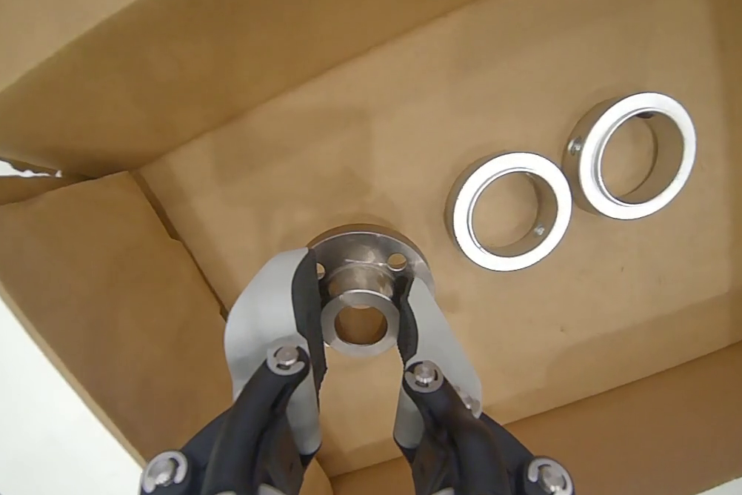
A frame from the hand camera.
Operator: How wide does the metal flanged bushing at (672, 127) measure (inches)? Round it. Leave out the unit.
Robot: 2
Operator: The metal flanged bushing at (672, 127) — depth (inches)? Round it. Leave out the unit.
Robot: 5
